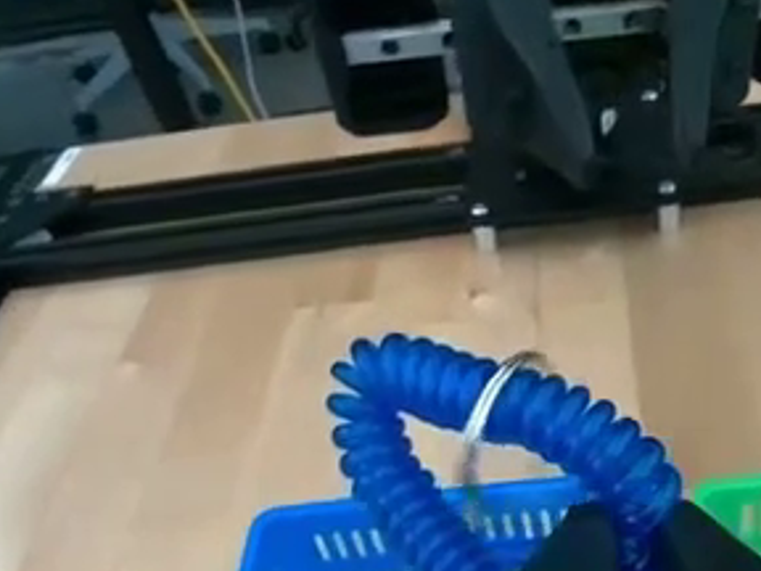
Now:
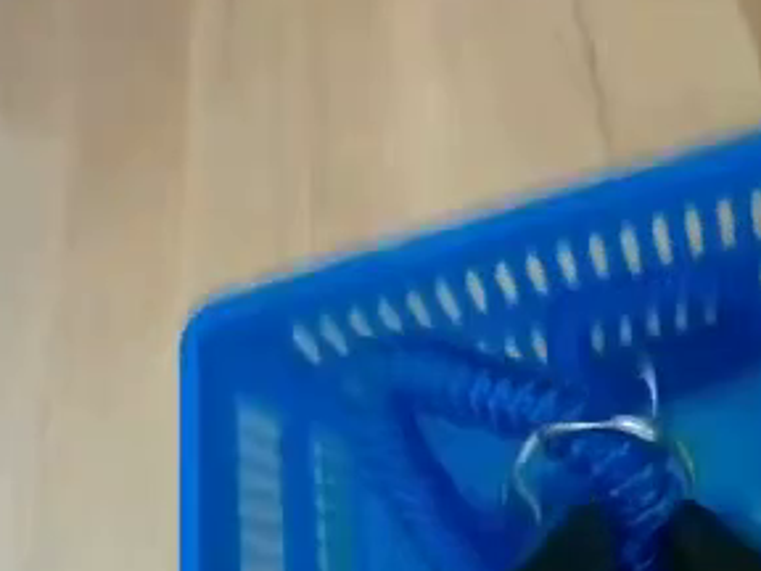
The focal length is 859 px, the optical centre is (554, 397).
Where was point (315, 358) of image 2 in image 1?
[326, 557]
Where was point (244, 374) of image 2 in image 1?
[280, 559]
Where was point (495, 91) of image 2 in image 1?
hidden
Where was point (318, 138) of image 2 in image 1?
hidden
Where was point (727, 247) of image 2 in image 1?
hidden
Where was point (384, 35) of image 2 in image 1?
hidden
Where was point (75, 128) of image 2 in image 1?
[189, 383]
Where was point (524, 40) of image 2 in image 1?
hidden
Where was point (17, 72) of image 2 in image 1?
[157, 339]
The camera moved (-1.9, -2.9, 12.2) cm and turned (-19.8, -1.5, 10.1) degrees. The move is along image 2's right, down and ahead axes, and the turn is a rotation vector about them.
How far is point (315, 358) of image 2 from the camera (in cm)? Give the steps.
In image 1: (326, 557)
Lens distortion: small
With the camera's turn undone = (326, 557) rotated by (19.8, 1.5, -10.1) degrees = (357, 294)
Parallax in y = 294 − 358 = -64 px
Pixels from centre = 294 − 397 = -103 px
Depth = (focal length × move down − pixels from centre × move ahead) / parallax = (859 × (-2.9) − (-103) × 12.2) / (-64) = (-2491.1 − (-1256.6)) / (-64) = -1234.5 / (-64) = 19.3 cm
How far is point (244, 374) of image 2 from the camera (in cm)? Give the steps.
In image 1: (280, 559)
Lens distortion: small
With the camera's turn undone = (280, 559) rotated by (19.8, 1.5, -10.1) degrees = (314, 303)
Parallax in y = 303 − 374 = -71 px
Pixels from centre = 303 − 397 = -94 px
Depth = (focal length × move down − pixels from centre × move ahead) / parallax = (859 × (-2.9) − (-94) × 12.2) / (-71) = (-2491.1 − (-1146.8)) / (-71) = -1344.3 / (-71) = 18.9 cm
